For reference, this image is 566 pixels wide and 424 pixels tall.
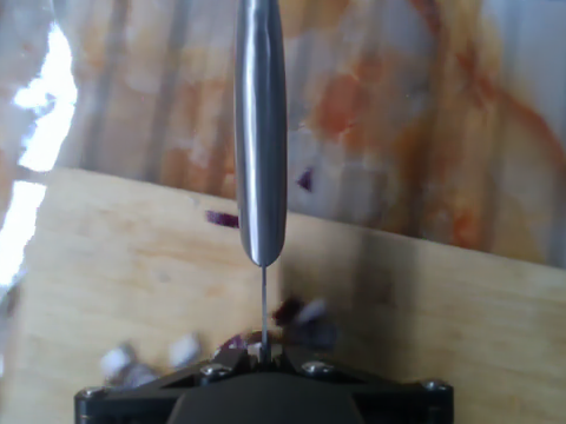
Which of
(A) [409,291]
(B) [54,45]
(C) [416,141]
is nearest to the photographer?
(A) [409,291]

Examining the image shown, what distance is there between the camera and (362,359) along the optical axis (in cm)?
28.7

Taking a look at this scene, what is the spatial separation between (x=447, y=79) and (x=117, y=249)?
8.52 inches

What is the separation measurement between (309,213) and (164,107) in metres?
0.111

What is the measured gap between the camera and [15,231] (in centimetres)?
32.3

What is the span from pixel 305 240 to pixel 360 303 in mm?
45

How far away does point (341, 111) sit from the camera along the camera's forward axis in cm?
31.9

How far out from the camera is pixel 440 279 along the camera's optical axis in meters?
0.289

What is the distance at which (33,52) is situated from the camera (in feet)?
1.098

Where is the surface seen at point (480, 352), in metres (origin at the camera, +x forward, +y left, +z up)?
(0.283, -0.104, -0.074)

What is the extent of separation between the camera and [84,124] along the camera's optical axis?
1.075ft

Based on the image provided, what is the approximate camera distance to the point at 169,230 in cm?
30.0

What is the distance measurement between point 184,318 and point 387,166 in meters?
0.145

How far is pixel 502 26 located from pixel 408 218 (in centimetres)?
12.9

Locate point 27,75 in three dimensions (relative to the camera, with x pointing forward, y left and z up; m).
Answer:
(0.333, 0.160, 0.086)

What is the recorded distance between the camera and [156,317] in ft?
0.969

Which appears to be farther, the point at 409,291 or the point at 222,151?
the point at 222,151

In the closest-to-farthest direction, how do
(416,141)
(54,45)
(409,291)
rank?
(409,291) → (416,141) → (54,45)

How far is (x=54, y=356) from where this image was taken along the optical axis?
0.297m

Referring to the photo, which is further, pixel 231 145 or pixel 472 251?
pixel 231 145

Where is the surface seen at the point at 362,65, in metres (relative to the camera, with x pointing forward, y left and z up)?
(0.322, -0.048, 0.089)

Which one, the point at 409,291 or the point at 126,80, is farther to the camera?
the point at 126,80

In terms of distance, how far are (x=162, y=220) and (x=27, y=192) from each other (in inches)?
3.65
